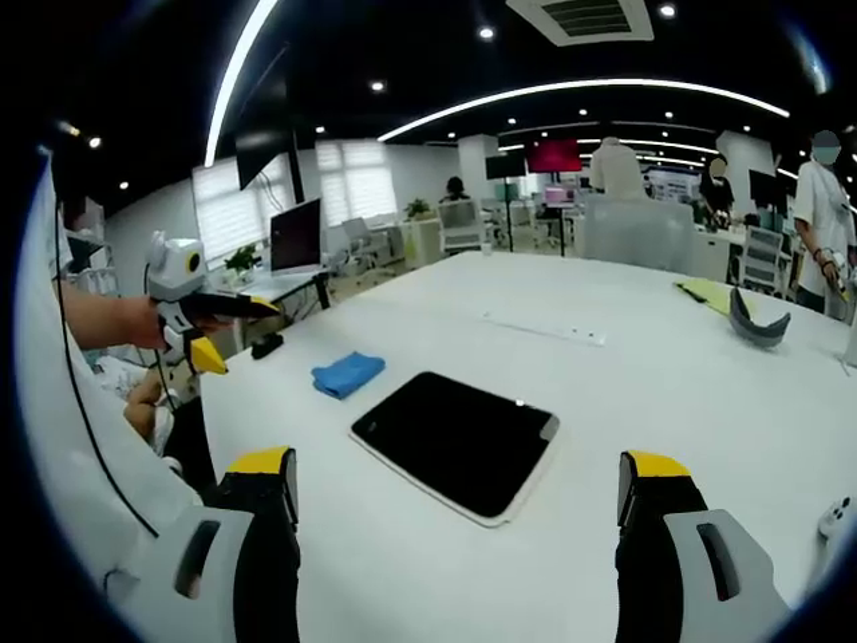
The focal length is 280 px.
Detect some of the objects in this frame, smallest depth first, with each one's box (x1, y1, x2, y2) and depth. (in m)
- black tablet: [352, 372, 558, 518]; 0.285 m
- blue cloth: [312, 352, 386, 399]; 0.426 m
- white power strip: [482, 312, 607, 347]; 0.485 m
- gray office chair: [584, 194, 695, 275]; 0.805 m
- black computer monitor: [270, 200, 321, 272]; 0.835 m
- green potted plant: [225, 244, 257, 284]; 2.204 m
- red display screen: [526, 139, 582, 173]; 2.279 m
- black computer monitor: [486, 154, 526, 180]; 3.314 m
- green potted plant: [406, 198, 433, 221]; 4.165 m
- gray office chair: [343, 218, 392, 269]; 4.185 m
- gray office chair: [510, 201, 534, 226]; 4.642 m

